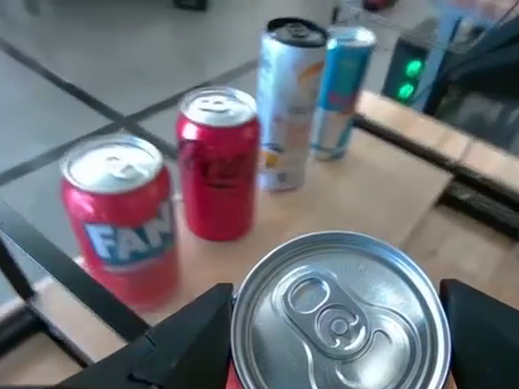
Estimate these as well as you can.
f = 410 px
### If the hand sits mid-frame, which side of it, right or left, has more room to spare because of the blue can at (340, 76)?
Left.

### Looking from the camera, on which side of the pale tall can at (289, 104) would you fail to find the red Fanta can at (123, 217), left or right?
Right.

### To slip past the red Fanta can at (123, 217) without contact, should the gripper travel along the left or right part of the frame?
Right.

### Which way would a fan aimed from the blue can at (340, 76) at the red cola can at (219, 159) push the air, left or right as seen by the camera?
Left.

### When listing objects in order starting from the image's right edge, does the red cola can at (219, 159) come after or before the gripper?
After.

